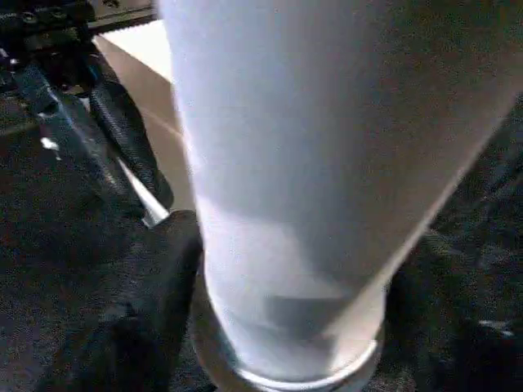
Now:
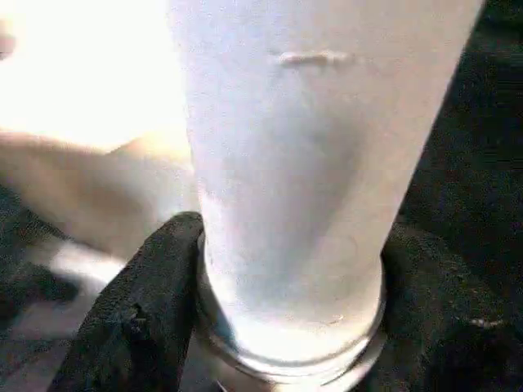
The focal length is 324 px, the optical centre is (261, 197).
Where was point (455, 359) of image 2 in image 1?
on the gripper
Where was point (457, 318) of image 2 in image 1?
on the gripper
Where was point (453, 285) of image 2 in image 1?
on the gripper
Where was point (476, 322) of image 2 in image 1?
on the gripper
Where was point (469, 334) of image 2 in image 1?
on the gripper
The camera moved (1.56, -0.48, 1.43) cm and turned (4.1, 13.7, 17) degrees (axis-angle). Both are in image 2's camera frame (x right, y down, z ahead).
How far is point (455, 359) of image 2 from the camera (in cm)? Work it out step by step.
Match in image 1: it moves with the camera, so can't triangulate
Depth by eye ≈ 6.3 cm
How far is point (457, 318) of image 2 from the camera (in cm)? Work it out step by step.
Match in image 1: it moves with the camera, so can't triangulate
Depth by eye ≈ 6.3 cm
